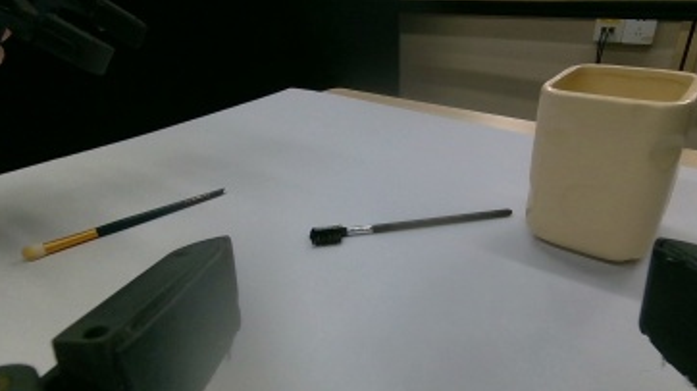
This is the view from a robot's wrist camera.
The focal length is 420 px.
[request] If the cream square cup and the black brush @ 416,224 exchange spots in this image, where does the cream square cup sit relative to the black brush @ 416,224, right or left?
[reply] left
[request] Suppose the dark-handled brush @ 116,224 leans over sideways onto the black brush @ 416,224. Which side of the dark-handled brush @ 116,224 should be propped, right or left, camera's view?
[reply] right
[request] Would the dark-handled brush @ 116,224 have to move rightward in the image to sit directly above or below the cream square cup?
[reply] yes
[request] If the cream square cup gets picked up only if it is not closer to the camera than the dark-handled brush @ 116,224, does the cream square cup get picked up?
[reply] no
